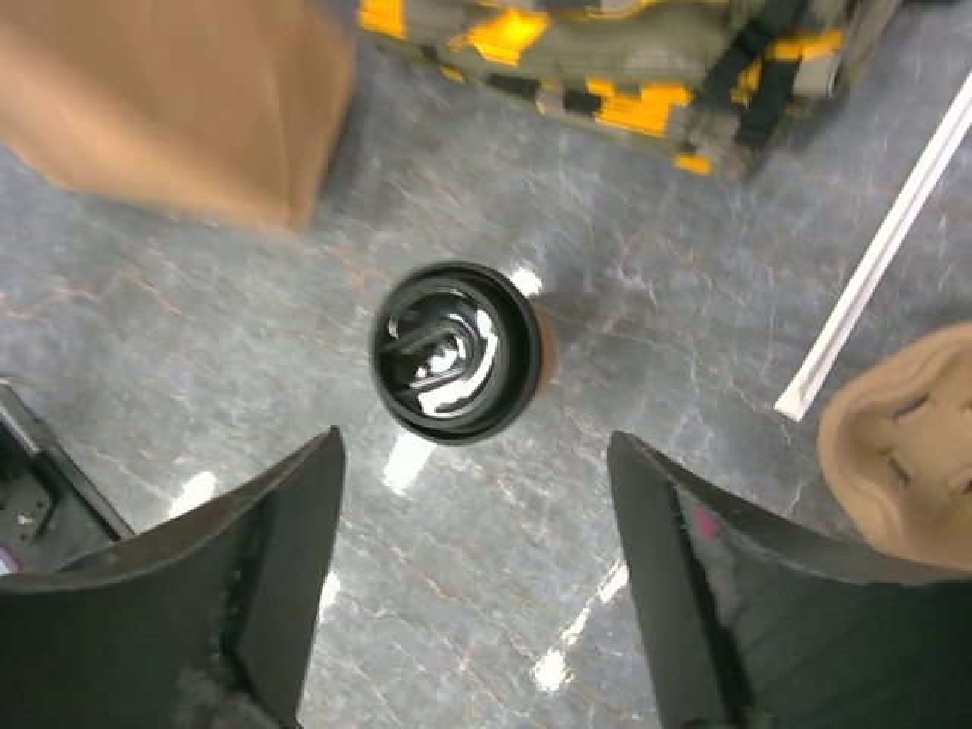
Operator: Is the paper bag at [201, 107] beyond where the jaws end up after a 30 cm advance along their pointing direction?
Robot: No
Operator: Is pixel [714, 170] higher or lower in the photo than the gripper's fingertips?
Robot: Higher
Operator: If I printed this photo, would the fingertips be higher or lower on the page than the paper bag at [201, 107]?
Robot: Lower
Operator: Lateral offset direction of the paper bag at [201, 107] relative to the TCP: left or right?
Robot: Left
